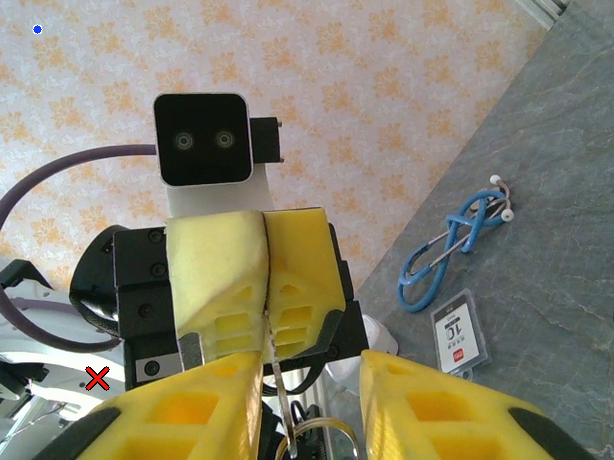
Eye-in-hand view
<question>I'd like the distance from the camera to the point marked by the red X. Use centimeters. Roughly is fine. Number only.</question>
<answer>39</answer>
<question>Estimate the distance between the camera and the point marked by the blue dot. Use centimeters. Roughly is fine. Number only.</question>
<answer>59</answer>
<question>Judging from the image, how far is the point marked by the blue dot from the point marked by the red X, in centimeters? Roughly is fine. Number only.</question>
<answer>56</answer>
